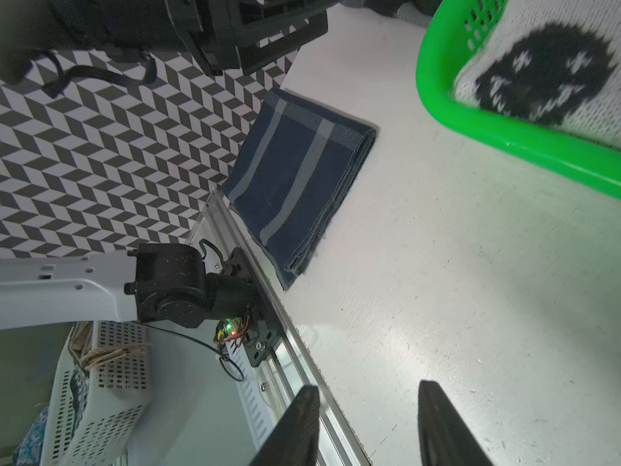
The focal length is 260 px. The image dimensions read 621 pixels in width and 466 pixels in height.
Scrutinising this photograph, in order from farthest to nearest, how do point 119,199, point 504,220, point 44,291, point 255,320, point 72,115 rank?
point 119,199 > point 72,115 > point 255,320 > point 44,291 > point 504,220

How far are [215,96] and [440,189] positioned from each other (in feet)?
1.526

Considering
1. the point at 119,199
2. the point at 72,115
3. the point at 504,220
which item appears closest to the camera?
the point at 504,220

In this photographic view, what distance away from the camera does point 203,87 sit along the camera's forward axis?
51.3 centimetres

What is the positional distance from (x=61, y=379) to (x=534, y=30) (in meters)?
0.839

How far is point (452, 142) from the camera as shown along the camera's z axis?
0.818 ft

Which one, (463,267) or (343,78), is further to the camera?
(343,78)

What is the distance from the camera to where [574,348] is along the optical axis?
0.157 m

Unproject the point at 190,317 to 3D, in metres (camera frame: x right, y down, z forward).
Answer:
(-0.144, 0.096, 0.335)

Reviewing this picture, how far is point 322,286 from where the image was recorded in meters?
0.323

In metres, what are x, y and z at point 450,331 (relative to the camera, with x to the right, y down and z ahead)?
(0.122, 0.080, 0.212)

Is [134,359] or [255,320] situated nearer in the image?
[255,320]

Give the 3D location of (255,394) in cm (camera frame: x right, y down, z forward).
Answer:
(-7.1, 20.0, 35.3)

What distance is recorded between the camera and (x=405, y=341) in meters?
0.237

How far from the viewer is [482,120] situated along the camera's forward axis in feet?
0.512

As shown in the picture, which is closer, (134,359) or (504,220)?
(504,220)

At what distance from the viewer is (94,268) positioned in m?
0.299

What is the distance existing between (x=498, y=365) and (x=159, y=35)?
32.0 cm

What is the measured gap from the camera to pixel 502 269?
197mm

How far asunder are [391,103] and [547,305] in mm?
254

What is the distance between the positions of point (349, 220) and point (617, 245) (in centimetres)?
23.0

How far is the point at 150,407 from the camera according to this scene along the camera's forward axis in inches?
20.55

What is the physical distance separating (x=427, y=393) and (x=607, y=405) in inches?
6.77
